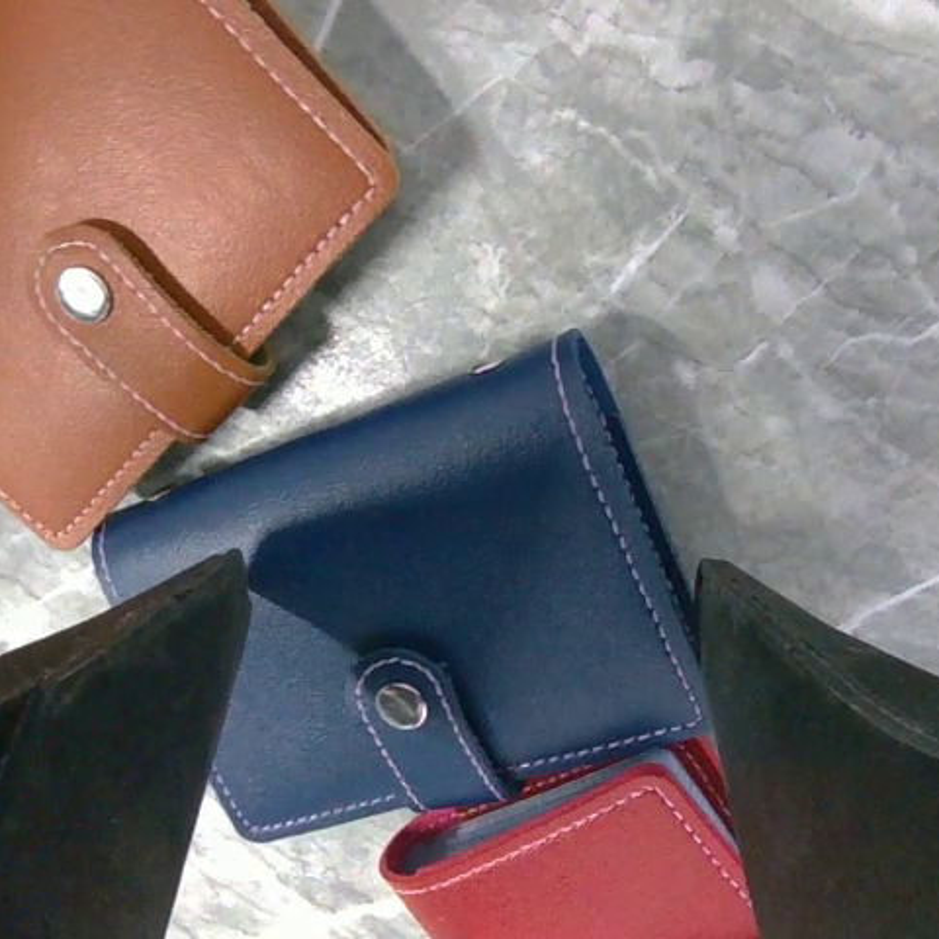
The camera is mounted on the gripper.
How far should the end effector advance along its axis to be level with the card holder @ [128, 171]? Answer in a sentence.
Depth-wise, along the approach, the card holder @ [128, 171] lies in front of the fingers by 4.2 centimeters.
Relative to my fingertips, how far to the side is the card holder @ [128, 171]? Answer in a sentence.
I need to move sideways to line up with the card holder @ [128, 171], and the move is 5.4 centimeters left.
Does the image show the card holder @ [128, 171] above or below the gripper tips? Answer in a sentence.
In the image, the card holder @ [128, 171] is above the gripper tips.
